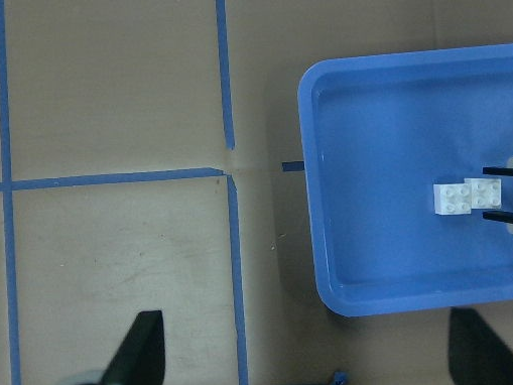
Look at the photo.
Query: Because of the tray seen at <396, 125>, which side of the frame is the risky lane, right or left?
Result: right
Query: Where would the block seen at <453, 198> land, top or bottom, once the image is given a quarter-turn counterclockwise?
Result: top
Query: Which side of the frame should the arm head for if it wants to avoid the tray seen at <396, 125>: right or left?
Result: left
